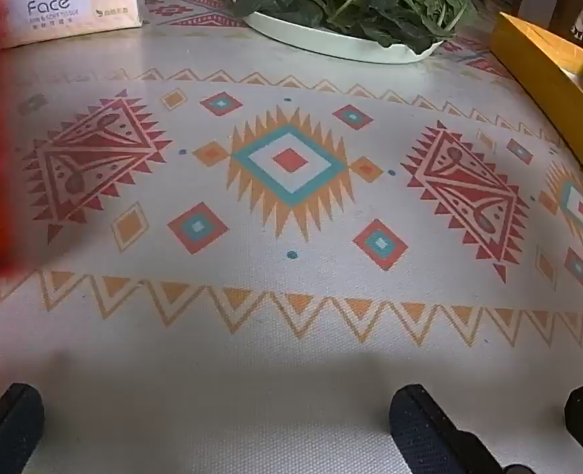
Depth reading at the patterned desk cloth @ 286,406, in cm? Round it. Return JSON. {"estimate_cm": 11}
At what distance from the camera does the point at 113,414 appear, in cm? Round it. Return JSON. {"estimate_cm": 10}
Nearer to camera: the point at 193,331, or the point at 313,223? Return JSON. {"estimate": "point at 193,331"}
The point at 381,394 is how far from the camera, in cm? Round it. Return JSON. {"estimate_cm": 12}
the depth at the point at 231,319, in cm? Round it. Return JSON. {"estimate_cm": 13}
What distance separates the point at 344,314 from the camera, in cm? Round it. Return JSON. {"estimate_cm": 13}
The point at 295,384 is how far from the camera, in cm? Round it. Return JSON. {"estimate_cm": 12}
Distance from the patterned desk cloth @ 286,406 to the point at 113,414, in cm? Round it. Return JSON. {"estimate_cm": 5}
